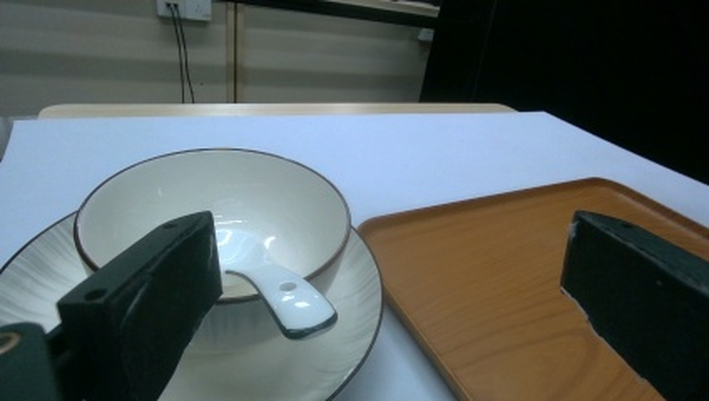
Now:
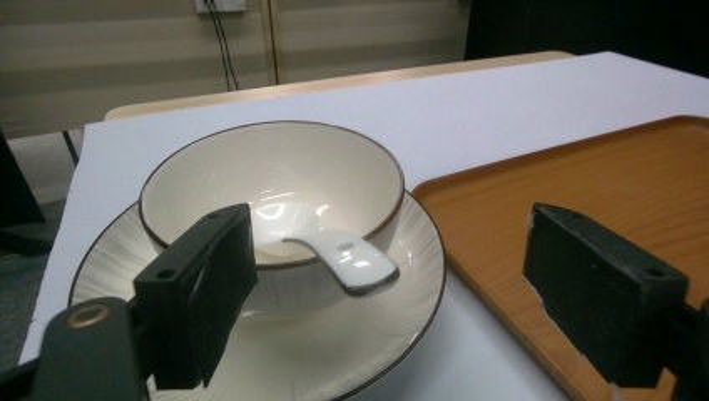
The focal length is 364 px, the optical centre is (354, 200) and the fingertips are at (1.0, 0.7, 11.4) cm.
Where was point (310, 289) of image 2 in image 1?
[248, 326]
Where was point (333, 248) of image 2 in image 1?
[276, 287]
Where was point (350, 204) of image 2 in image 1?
[297, 239]
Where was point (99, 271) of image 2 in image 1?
[14, 291]
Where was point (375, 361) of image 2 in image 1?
[307, 397]
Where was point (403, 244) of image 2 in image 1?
[345, 280]
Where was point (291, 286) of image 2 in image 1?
[230, 321]
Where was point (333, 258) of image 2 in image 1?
[274, 297]
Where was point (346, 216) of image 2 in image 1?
[293, 251]
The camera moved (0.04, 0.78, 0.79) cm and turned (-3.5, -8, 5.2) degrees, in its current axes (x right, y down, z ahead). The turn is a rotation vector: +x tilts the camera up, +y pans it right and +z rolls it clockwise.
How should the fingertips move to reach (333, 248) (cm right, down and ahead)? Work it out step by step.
Match in image 1: (276, 287)
Lens distortion: small
Without the rotation = (276, 287) rotated by (3.5, 8, -5.2) degrees = (335, 267)
Parallax in y = 267 - 248 = 19 px
Pixels from centre = 267 - 200 = 67 px
Depth = (focal length * move down - pixels from centre * move ahead) / parallax = (364 * 0.78 - 67 * 0.79) / 19 = (283.92 - 52.93) / 19 = 230.99 / 19 = 12.2 cm
Right of the camera = (x - centre x) * depth / focal length = (333 - 354) * 12.2 / 364 = -0.7 cm
Down from the camera = (y - centre y) * depth / focal length = (248 - 200) * 12.2 / 364 = 1.6 cm
Offset = (right, down, depth) - fingertips = (-0.7, 1.6, 12.2) - (1.0, 0.7, 11.4) = (-1.7, 0.9, 0.8) cm
Between the fingers? maybe
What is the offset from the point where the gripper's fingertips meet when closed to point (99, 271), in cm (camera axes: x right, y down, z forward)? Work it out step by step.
Match in image 1: (14, 291)
Lens distortion: small
Without the rotation = (14, 291) rotated by (3.5, 8, -5.2) degrees = (110, 284)
Parallax in y = 284 - 271 = 13 px
Pixels from centre = 284 - 200 = 84 px
Depth = (focal length * move down - pixels from centre * move ahead) / parallax = (364 * 0.78 - 84 * 0.79) / 13 = (283.92 - 66.36) / 13 = 217.56 / 13 = 16.7 cm
Right of the camera = (x - centre x) * depth / focal length = (99 - 354) * 16.7 / 364 = -11.7 cm
Down from the camera = (y - centre y) * depth / focal length = (271 - 200) * 16.7 / 364 = 3.3 cm
Offset = (right, down, depth) - fingertips = (-11.7, 3.3, 16.7) - (1.0, 0.7, 11.4) = (-12.7, 2.6, 5.3) cm
Between the fingers? no
